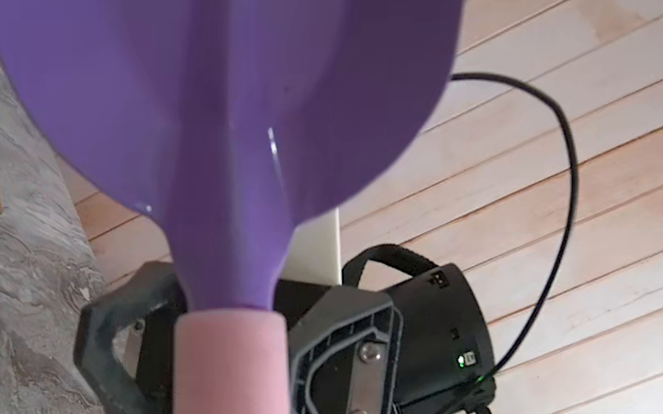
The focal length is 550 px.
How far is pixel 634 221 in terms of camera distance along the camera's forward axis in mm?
750

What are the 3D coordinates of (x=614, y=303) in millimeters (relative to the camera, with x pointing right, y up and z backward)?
(346, -122, -746)

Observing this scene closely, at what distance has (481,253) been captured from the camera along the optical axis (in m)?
0.754

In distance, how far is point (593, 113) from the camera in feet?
2.486

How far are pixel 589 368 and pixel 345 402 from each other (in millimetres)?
661

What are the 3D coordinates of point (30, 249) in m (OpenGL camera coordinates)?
(-0.324, -0.042, -0.550)

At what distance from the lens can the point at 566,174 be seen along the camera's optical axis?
0.756 m

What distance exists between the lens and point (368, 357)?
0.187 m

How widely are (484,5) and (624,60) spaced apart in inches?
6.83

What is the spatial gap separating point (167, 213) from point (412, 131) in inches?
1.73

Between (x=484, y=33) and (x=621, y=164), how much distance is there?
22.3cm

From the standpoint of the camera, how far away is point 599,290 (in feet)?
2.452

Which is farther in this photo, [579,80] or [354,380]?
[579,80]

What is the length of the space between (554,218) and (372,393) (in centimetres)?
63.1

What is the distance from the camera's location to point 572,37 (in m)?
0.763

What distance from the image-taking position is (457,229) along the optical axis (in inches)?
29.78

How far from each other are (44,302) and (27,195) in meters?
0.130

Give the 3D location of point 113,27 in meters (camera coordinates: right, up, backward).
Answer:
(-0.039, 0.029, -0.098)

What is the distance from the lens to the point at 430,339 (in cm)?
26.6
